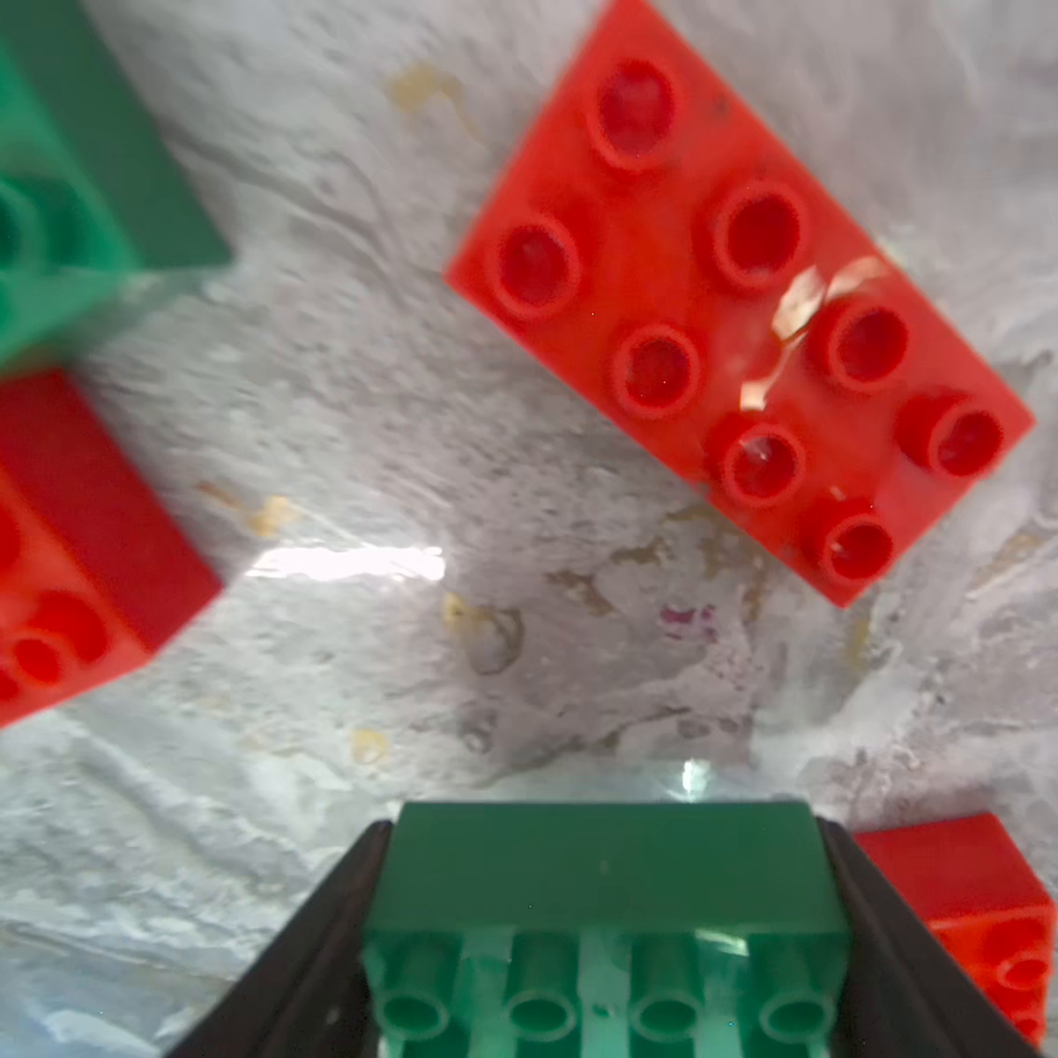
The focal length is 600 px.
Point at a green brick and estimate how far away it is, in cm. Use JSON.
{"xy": [570, 931], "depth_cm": 7.5}
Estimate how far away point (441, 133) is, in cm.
7.6
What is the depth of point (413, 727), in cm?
11.2
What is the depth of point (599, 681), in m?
0.11
